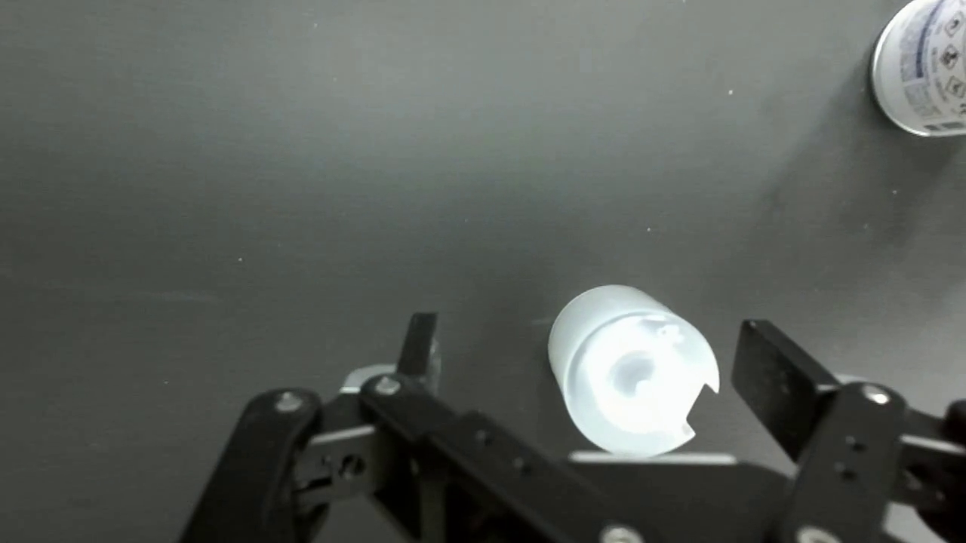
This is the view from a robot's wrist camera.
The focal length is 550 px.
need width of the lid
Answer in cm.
about 6.7 cm
